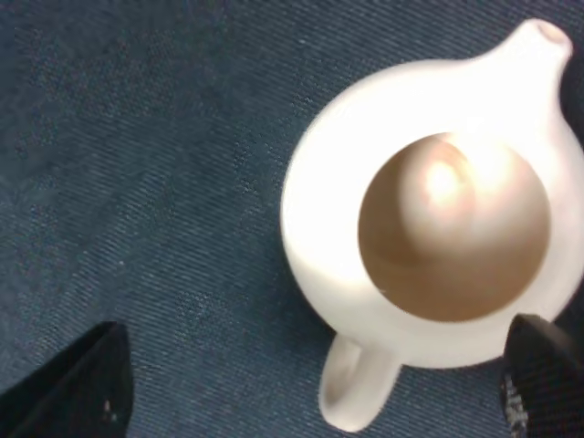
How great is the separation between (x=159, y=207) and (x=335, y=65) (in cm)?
7.9

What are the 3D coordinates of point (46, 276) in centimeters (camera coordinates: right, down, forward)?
(-8.9, 2.2, 20.5)

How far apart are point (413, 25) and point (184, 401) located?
156mm

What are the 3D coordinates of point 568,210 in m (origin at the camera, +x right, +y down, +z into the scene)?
(0.071, -0.002, 0.143)

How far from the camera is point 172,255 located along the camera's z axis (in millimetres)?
203

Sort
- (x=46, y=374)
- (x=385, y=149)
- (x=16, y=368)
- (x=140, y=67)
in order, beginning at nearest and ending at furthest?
(x=46, y=374) < (x=385, y=149) < (x=140, y=67) < (x=16, y=368)

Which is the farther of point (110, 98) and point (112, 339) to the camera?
point (110, 98)

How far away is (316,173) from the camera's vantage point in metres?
0.143

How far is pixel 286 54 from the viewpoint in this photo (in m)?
0.183

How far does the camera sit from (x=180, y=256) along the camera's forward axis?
203 millimetres

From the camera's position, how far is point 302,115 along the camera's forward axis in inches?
7.32

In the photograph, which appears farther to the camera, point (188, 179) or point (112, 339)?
point (188, 179)

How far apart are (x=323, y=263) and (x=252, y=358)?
78 mm

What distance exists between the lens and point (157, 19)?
182mm

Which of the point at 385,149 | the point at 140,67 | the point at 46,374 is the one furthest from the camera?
the point at 140,67

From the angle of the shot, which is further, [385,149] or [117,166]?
[117,166]

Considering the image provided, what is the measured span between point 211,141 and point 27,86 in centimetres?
6.4

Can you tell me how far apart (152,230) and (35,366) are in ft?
0.227

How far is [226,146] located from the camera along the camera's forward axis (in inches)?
7.48

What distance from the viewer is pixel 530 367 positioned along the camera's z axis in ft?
0.323

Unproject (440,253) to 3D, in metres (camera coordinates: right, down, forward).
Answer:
(0.050, 0.012, 0.185)

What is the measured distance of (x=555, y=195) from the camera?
0.142 metres

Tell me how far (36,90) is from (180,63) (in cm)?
5.0
